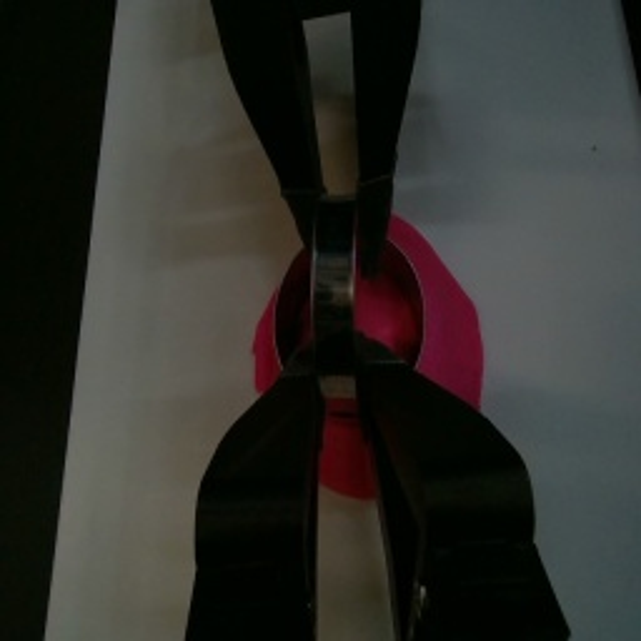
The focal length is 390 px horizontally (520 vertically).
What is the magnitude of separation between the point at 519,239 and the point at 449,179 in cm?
3.8

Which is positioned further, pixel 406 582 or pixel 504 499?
pixel 406 582

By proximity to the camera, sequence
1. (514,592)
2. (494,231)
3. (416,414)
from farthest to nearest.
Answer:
(494,231)
(416,414)
(514,592)

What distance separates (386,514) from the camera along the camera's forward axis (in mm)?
109

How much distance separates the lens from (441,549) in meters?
0.07

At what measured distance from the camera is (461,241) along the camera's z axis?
0.18 meters

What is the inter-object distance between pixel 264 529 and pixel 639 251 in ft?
0.61

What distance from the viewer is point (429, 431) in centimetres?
8.4

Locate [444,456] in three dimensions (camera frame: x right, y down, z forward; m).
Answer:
(0.025, 0.020, 0.076)

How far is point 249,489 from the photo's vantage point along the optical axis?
0.237ft

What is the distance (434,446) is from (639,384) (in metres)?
0.14

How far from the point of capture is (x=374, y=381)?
111mm

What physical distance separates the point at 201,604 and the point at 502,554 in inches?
2.09

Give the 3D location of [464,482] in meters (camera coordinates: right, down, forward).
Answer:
(0.027, 0.022, 0.071)

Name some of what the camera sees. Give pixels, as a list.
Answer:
- cutter (321,291)

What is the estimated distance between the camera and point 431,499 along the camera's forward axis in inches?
2.80

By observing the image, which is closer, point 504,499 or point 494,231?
point 504,499

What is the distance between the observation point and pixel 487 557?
2.73 inches
